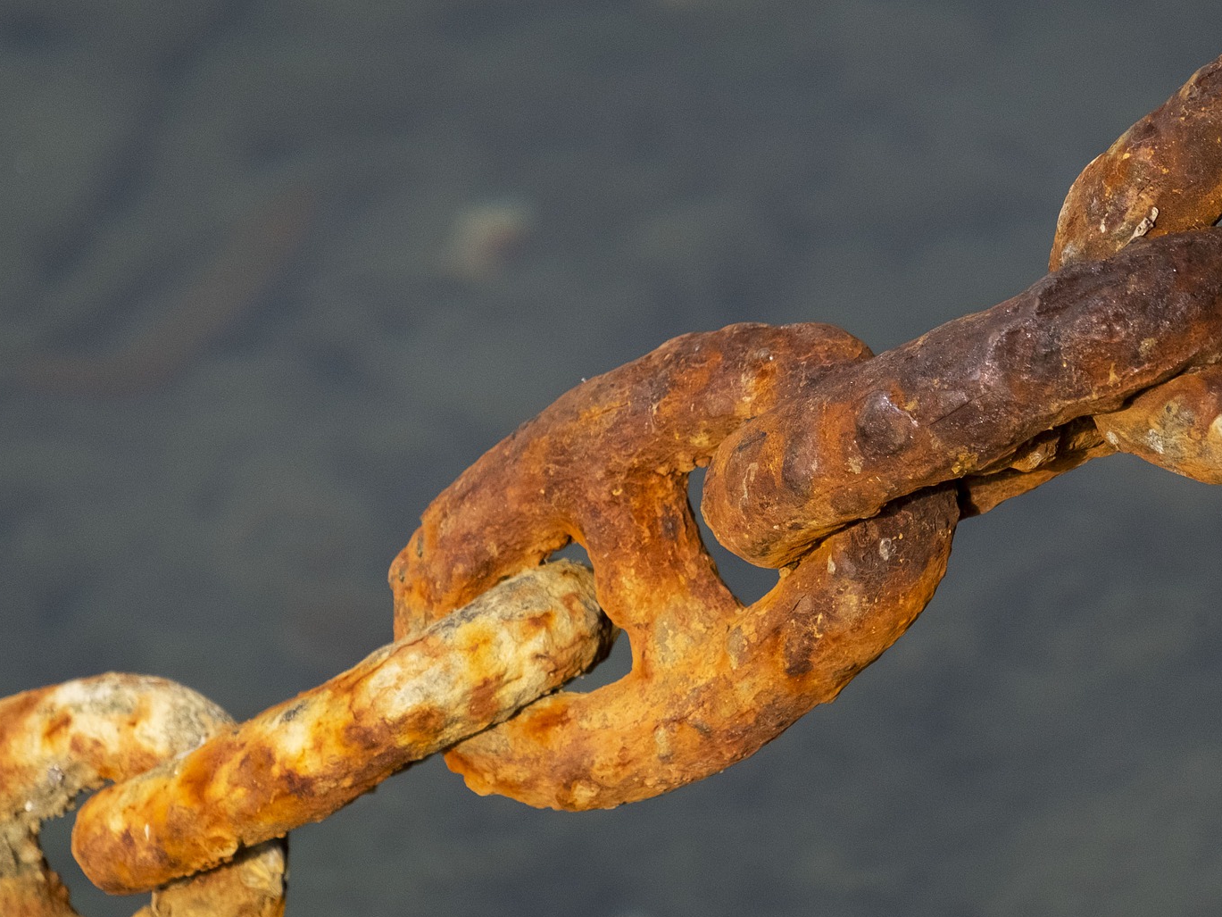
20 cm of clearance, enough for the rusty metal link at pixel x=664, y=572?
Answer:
yes
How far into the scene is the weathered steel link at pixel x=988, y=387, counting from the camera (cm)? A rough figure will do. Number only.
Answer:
67
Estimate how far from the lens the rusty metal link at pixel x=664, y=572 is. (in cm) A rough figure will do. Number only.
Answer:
80
